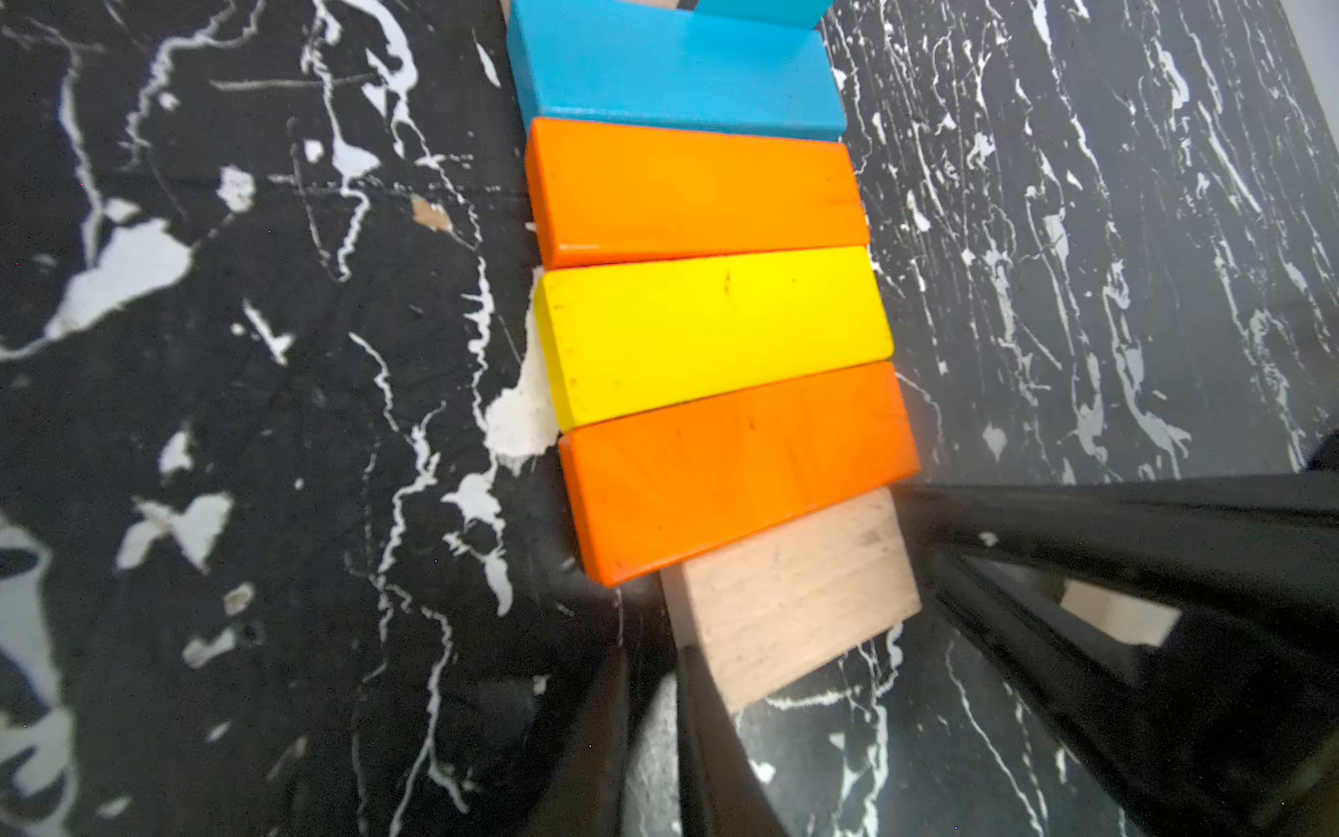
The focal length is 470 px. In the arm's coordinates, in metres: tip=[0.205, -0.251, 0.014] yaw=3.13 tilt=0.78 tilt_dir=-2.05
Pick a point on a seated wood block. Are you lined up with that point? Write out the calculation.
Seated wood block: at (653, 333)
Going straight down, the gripper lands at: (644, 664)
Error right in the image ≈ -0.005 m
Error up in the image ≈ 0.064 m
Image right, in the arm's axes = (cos(yaw), sin(yaw)) = (cos(3.13), sin(3.13)) = (-1.000, 0.012)
Image up, in the arm's axes = (-sin(yaw), cos(yaw)) = (-0.012, -1.000)
Move = error right × image right + error up × image up = -0.005 × (-1.000, 0.012) + 0.064 × (-0.012, -1.000) = (0.004, -0.064) m
Target = tip + move = (0.205, -0.251) + (0.004, -0.064) = (0.209, -0.315) m
Length of the move = √(0.004² + (-0.064)²) = 0.064 m
Lined up (within 0.02 m)? 0.064 ≥ 0.02, so no
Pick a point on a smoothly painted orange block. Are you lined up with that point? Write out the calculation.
Smoothly painted orange block: at (681, 478)
Going straight down, the gripper lands at: (644, 664)
Error right in the image ≈ 0.001 m
Error up in the image ≈ 0.036 m
Image right, in the arm's axes = (cos(yaw), sin(yaw)) = (cos(3.13), sin(3.13)) = (-1.000, 0.012)
Image up, in the arm's axes = (-sin(yaw), cos(yaw)) = (-0.012, -1.000)
Move = error right × image right + error up × image up = 0.001 × (-1.000, 0.012) + 0.036 × (-0.012, -1.000) = (-0.001, -0.036) m
Target = tip + move = (0.205, -0.251) + (-0.001, -0.036) = (0.204, -0.287) m
Length of the move = √((-0.001)² + (-0.036)²) = 0.036 m
Lined up (within 0.02 m)? 0.036 ≥ 0.02, so no
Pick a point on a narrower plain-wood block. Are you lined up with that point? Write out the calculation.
Narrower plain-wood block: at (792, 594)
Going straight down, the gripper lands at: (644, 664)
Error right in the image ≈ 0.027 m
Error up in the image ≈ 0.014 m
Image right, in the arm's axes = (cos(yaw), sin(yaw)) = (cos(3.13), sin(3.13)) = (-1.000, 0.012)
Image up, in the arm's axes = (-sin(yaw), cos(yaw)) = (-0.012, -1.000)
Move = error right × image right + error up × image up = 0.027 × (-1.000, 0.012) + 0.014 × (-0.012, -1.000) = (-0.027, -0.014) m
Target = tip + move = (0.205, -0.251) + (-0.027, -0.014) = (0.178, -0.265) m
Length of the move = √((-0.027)² + (-0.014)²) = 0.030 m
Lined up (within 0.02 m)? 0.030 ≥ 0.02, so no
